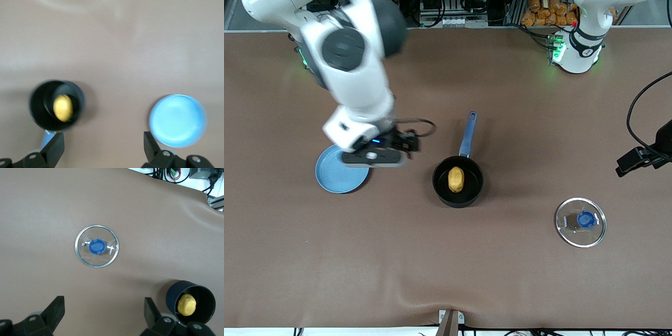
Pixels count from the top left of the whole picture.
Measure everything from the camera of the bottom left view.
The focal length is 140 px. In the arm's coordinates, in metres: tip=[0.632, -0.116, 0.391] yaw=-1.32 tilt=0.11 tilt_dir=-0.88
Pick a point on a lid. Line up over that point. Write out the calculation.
Lid: pixel (104, 260)
Spot straight below the gripper: (101, 264)
Offset right in the picture: about 0.015 m
Offset up in the picture: about 0.019 m
Picture right, in the arm's axes = (cos(yaw), sin(yaw)) = (cos(-1.32), sin(-1.32)) = (0.248, -0.969)
Picture up, in the arm's axes = (-sin(yaw), cos(yaw)) = (0.969, 0.248)
Move = offset right * picture right + offset up * picture up = 0.015 * (0.248, -0.969) + 0.019 * (0.969, 0.248) = (0.022, -0.010) m
Goal = tip + move = (0.632, -0.116) + (0.022, -0.010) = (0.654, -0.126) m
Distance to move = sqrt(0.022^2 + (-0.010)^2) = 0.024 m
Lined up already (within 0.02 m)? 0.024 >= 0.02, so no
